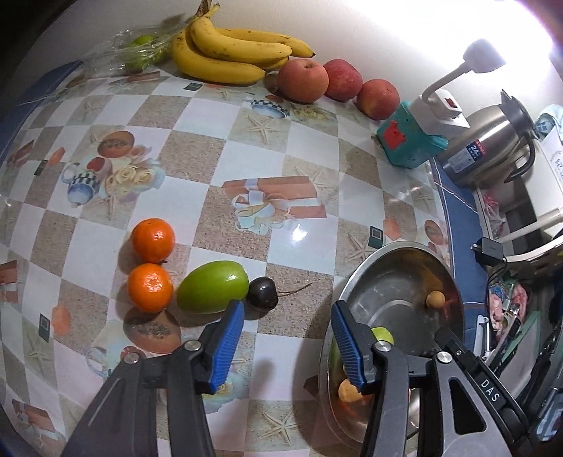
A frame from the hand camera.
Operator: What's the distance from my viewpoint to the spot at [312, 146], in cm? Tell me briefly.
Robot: In this image, the depth of the spot at [312, 146] is roughly 24.2 centimeters.
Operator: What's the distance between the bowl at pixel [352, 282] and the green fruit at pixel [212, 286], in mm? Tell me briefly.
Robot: From the bowl at pixel [352, 282] to the green fruit at pixel [212, 286] it is 110 millimeters.
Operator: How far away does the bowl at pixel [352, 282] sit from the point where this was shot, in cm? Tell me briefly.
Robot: The z-distance from the camera to the bowl at pixel [352, 282] is 17.2 centimeters.
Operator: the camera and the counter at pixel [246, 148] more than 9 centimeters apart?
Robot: yes
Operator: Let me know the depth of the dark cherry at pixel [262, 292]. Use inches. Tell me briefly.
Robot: The dark cherry at pixel [262, 292] appears at a camera distance of 6.4 inches.
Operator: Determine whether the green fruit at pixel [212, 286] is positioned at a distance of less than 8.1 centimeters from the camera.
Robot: no
